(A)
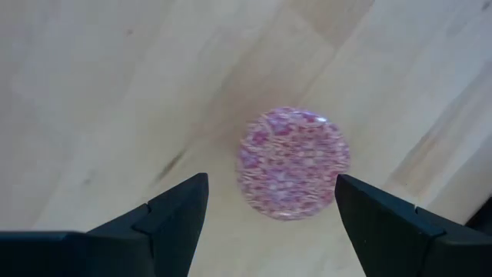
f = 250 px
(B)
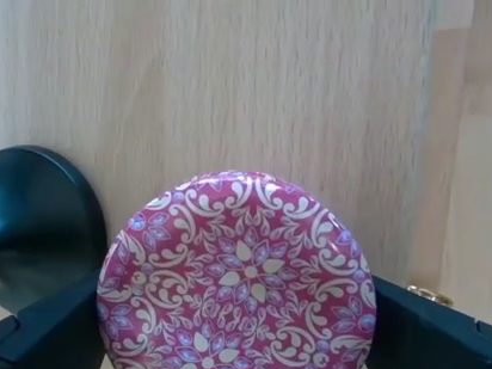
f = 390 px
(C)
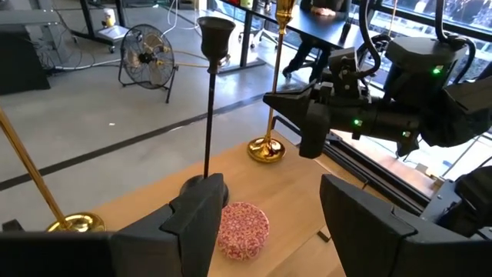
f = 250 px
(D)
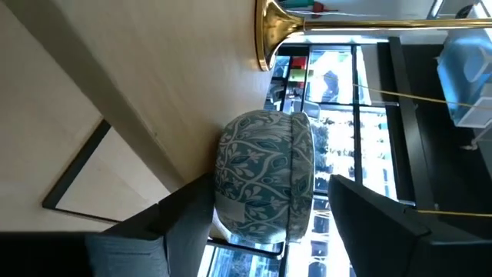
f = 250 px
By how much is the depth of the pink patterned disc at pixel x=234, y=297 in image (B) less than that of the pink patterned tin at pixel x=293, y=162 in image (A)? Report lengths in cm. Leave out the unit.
3.9

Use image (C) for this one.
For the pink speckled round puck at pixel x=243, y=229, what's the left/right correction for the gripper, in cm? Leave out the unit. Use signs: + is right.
-1.5

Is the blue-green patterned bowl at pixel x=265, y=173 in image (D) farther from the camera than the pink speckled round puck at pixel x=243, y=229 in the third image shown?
Nope.

